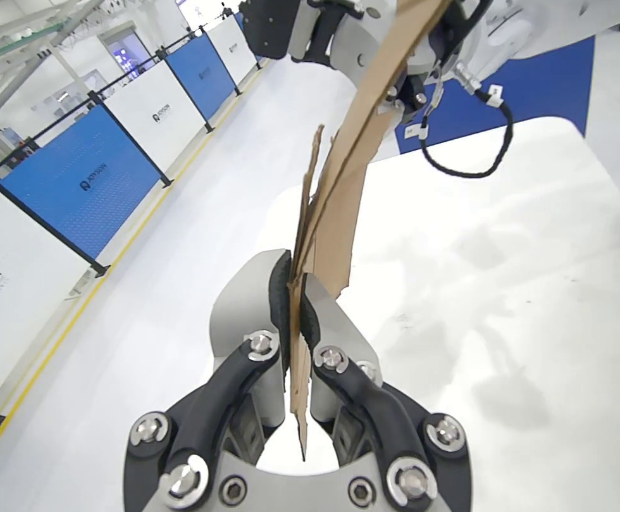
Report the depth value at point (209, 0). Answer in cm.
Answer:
The distance between the lens and point (209, 0) is 543 cm.
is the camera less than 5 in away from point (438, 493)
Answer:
yes
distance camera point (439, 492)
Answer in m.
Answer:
Along the camera's viewing axis, point (439, 492) is 0.06 m out.
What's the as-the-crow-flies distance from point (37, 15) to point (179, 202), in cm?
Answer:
The Euclidean distance from point (37, 15) to point (179, 202) measures 487 cm.
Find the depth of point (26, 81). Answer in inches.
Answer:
From the viewpoint of this photo, point (26, 81) is 175 in away.
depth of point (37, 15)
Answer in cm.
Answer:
Point (37, 15) has a depth from the camera of 460 cm.
